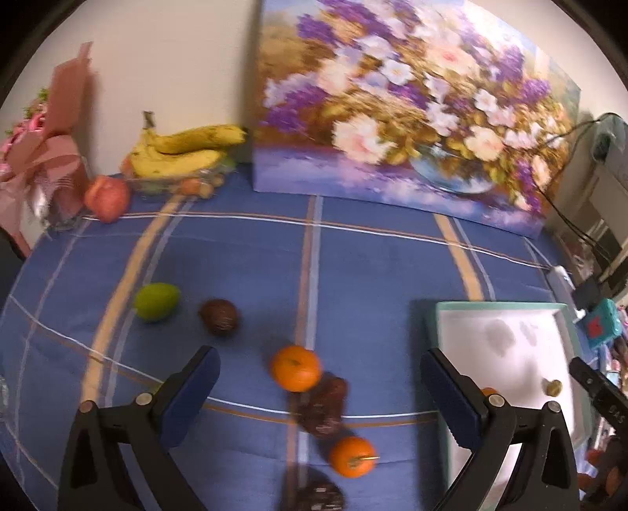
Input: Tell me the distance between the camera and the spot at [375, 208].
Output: 13.7 in.
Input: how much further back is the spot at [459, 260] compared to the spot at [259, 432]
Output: 5.1 in.
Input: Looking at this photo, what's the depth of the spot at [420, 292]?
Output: 10.2 in.
